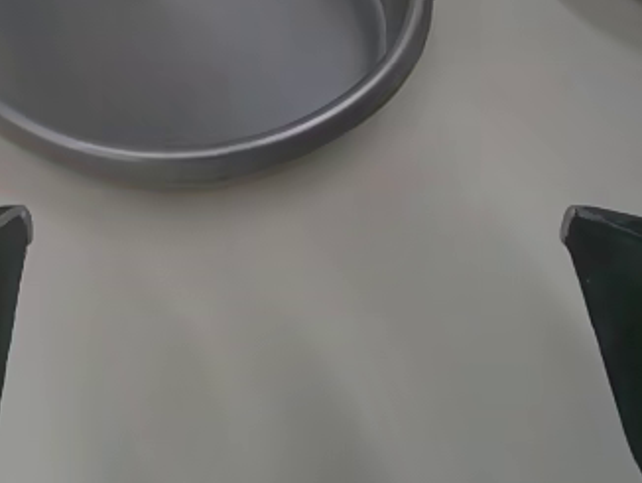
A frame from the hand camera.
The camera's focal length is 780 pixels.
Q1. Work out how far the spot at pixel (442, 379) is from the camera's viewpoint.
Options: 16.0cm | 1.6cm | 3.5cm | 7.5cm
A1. 16.0cm

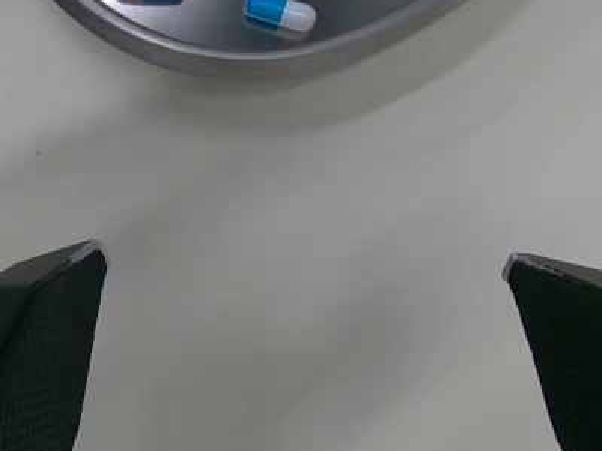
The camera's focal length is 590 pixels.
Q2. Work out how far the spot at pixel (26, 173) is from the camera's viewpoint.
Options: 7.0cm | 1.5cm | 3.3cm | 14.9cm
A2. 14.9cm

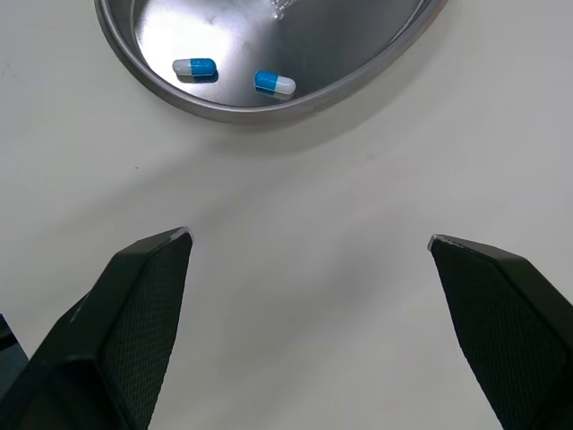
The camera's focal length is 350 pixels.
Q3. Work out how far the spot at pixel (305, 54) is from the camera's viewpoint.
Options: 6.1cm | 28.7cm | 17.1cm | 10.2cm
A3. 17.1cm

